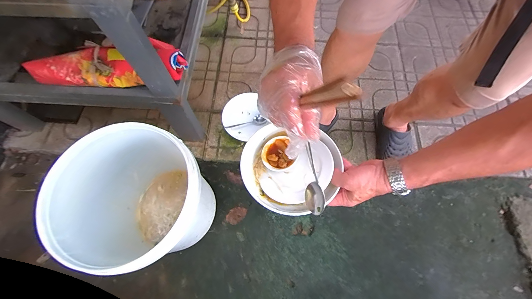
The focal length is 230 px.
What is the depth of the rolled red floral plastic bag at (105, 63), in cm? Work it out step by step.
Endpoints: (24, 67), (186, 59)
Actual size ≈ 42.9 cm
Size in pixels = √((186 − 24)² + (67 − 59)²) = 162 px
Distance from the camera = focal length × actual size / size in pixels = 230 × 42.9 / 162 = 60.9 cm
